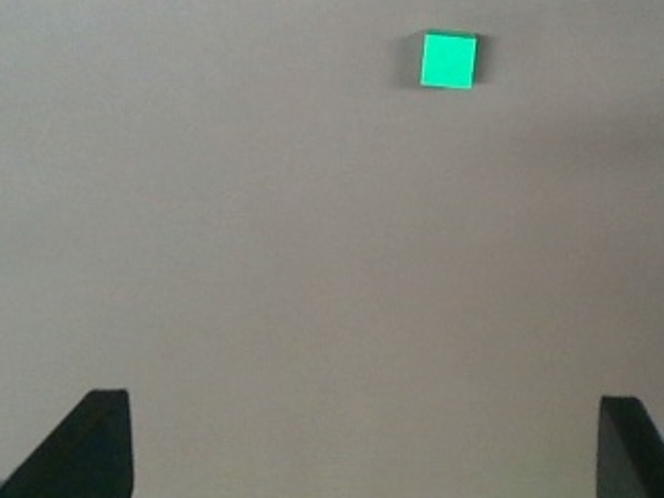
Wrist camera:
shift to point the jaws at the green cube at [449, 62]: right by 3.2 cm, then up by 8.5 cm
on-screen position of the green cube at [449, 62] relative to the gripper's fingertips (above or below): above
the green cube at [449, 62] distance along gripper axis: 38.1 cm
